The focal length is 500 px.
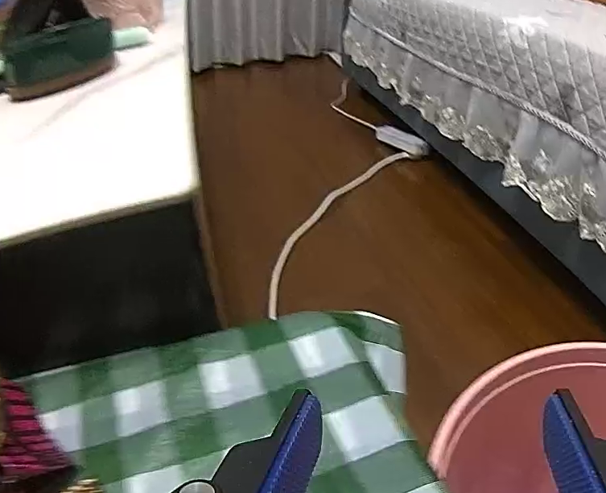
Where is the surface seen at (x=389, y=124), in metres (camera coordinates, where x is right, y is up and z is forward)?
(0.232, 0.344, 1.353)

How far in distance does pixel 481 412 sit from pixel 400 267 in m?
0.55

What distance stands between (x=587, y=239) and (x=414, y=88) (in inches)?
24.47

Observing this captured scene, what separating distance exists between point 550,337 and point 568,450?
2.190 feet

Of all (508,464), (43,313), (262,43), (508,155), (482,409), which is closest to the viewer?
(43,313)

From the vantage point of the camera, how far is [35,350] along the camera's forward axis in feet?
0.91

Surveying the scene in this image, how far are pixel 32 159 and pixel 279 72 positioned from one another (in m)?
1.69

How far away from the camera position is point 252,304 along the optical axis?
0.79 m

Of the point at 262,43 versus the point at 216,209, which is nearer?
the point at 216,209

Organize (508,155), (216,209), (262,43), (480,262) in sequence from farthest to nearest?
(262,43) > (216,209) > (480,262) > (508,155)

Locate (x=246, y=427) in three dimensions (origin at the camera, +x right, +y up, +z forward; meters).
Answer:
(-0.033, -0.093, 0.249)

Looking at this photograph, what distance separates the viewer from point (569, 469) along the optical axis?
82 millimetres

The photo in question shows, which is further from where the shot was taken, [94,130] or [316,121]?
[316,121]

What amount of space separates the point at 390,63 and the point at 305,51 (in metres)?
0.96

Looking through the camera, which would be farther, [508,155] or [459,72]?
[459,72]

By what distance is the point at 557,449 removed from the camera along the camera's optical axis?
91 mm

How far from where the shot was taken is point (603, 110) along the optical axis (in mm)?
548

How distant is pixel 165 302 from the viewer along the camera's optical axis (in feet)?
0.95

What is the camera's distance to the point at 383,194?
104.7cm

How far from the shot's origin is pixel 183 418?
0.843 ft

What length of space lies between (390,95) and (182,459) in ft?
3.94

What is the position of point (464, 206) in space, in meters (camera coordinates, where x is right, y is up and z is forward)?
(0.331, 0.085, 0.983)

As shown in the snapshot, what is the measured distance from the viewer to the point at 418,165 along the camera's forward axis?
1.15 metres
